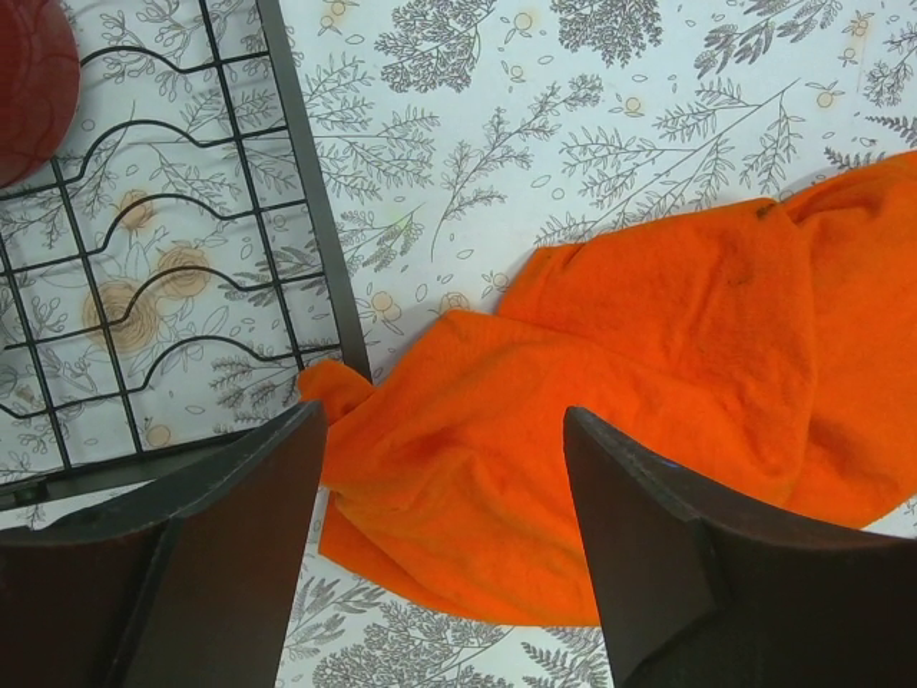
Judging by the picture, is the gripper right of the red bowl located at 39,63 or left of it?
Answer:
right
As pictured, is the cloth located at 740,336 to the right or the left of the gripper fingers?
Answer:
right
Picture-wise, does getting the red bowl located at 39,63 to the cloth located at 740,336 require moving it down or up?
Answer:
down
